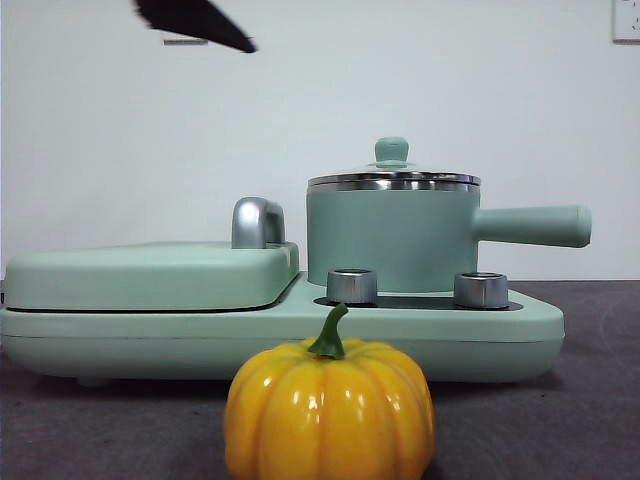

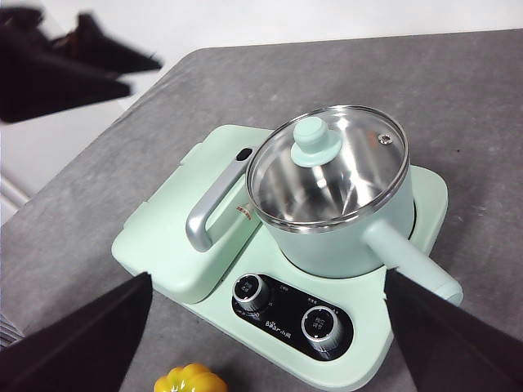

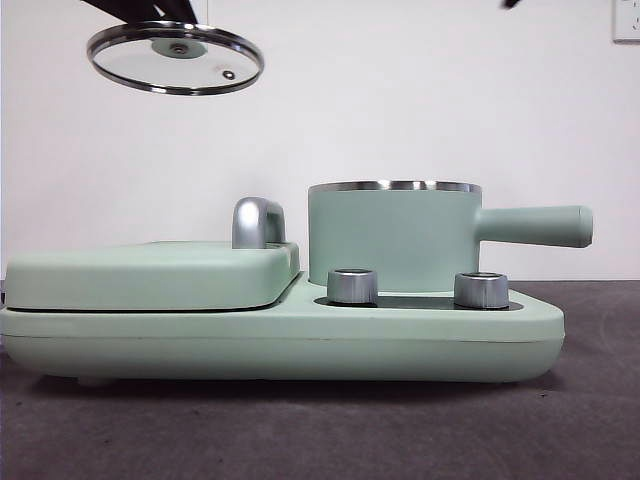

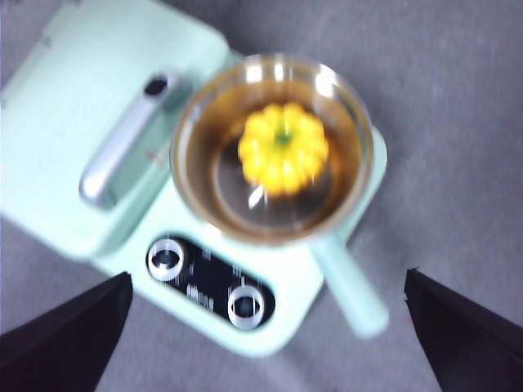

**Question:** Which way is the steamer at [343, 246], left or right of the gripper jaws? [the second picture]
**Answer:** right

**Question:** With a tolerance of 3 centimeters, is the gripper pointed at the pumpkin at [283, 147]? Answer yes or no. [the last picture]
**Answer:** Yes

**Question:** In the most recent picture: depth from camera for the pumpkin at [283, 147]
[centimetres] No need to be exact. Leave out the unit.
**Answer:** 31

